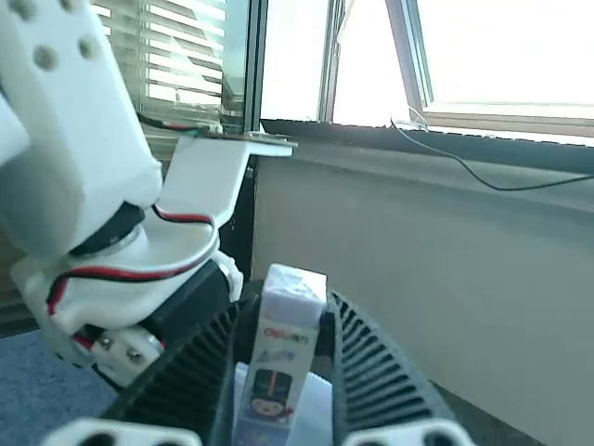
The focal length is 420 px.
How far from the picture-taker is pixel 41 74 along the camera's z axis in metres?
0.090

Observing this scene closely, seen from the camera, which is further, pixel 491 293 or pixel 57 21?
pixel 491 293

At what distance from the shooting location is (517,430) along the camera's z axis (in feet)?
1.415

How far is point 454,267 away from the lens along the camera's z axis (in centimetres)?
47.5

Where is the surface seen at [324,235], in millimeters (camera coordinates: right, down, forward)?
(25, 18, 635)

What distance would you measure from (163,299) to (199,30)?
65.9 cm

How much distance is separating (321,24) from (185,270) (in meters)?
0.817

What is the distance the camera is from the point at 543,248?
0.402 meters

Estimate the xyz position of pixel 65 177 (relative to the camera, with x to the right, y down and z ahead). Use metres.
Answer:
(-0.056, -0.011, 0.098)

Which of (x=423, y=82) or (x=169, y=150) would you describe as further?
(x=423, y=82)

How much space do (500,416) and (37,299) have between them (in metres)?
0.468

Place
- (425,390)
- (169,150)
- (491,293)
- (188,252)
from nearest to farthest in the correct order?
(425,390) → (188,252) → (491,293) → (169,150)

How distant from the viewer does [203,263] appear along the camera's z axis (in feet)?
0.442

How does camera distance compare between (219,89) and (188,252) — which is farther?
(219,89)

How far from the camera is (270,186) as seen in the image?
733 millimetres

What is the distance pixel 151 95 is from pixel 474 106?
65.5 centimetres

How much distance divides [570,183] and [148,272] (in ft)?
1.161

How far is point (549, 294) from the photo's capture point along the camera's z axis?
402 mm

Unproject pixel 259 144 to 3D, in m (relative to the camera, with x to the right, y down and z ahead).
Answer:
(-0.020, -0.033, 0.172)

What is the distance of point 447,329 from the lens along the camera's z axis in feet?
1.598

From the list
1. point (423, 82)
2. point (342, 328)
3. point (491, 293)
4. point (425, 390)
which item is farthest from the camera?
point (423, 82)

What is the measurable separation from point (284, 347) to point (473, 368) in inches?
16.51

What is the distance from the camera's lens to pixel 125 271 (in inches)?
4.54
